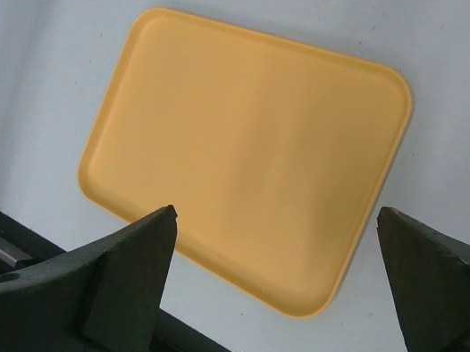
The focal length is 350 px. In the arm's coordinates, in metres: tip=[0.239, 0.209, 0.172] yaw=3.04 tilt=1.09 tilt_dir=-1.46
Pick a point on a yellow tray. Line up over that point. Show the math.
Yellow tray: at (268, 136)
Going straight down, the gripper lands at: (346, 223)
Gap right in the picture ≈ -0.069 m
Gap up in the picture ≈ 0.080 m
Picture right, in the arm's axes = (cos(yaw), sin(yaw)) = (cos(3.04), sin(3.04)) = (-0.995, 0.101)
Picture up, in the arm's axes = (-sin(yaw), cos(yaw)) = (-0.101, -0.995)
Move = gap right * picture right + gap up * picture up = -0.069 * (-0.995, 0.101) + 0.080 * (-0.101, -0.995) = (0.061, -0.087) m
Target = tip + move = (0.239, 0.209) + (0.061, -0.087) = (0.300, 0.122) m
Distance to move = sqrt(0.061^2 + (-0.087)^2) = 0.106 m
Already lined up (within 0.02 m)? 0.106 >= 0.02, so no
